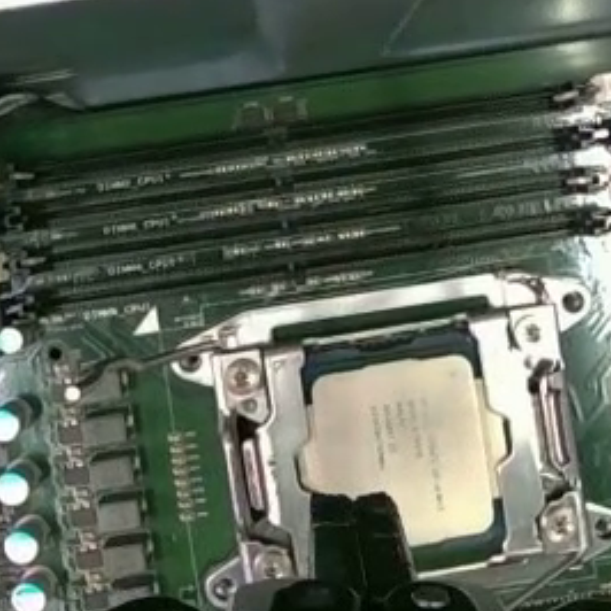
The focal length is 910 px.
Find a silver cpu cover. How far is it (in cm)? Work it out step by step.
Location: (354, 396)
Opposite edges: (231, 478), (569, 426)
Size in pixels = √((569 - 231)² + (478 - 426)²) = 342 px
Real size ≈ 8.1 cm
Distance = focal length × real size / size in pixels = 910 × 8.1 / 342 = 21.6 cm
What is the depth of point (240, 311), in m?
0.219
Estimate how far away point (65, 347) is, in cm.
21.9
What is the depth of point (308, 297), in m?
0.219
